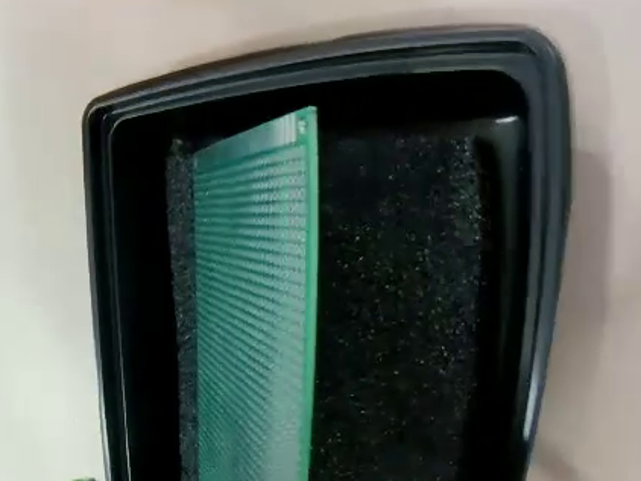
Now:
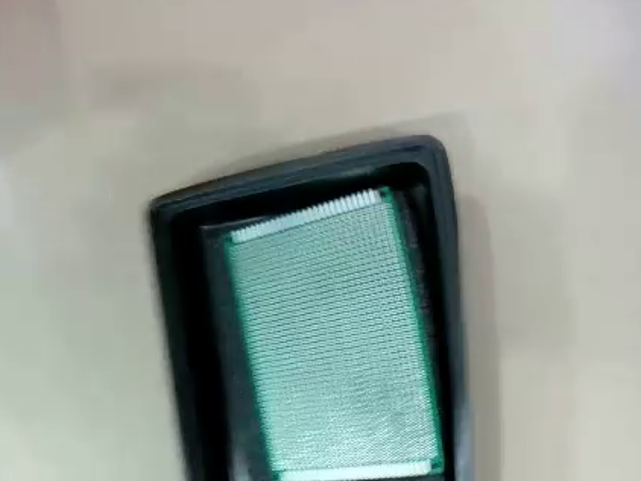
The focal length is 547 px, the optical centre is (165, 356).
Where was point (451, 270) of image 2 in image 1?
[548, 276]
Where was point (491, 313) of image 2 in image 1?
[596, 349]
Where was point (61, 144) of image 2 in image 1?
[26, 28]
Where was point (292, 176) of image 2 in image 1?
[289, 70]
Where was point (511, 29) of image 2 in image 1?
out of view
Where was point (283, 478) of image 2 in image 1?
out of view
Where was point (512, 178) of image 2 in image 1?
out of view
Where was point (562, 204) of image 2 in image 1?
out of view
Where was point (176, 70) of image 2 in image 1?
out of view
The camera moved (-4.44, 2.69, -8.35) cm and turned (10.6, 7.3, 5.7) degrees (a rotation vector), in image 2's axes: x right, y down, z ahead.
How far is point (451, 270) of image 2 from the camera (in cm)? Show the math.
In image 1: (548, 276)
Lens distortion: too large to triangulate
Depth by eye ≈ 18.3 cm
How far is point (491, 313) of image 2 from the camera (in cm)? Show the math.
In image 1: (596, 349)
Lens distortion: too large to triangulate
Depth by eye ≈ 19.8 cm
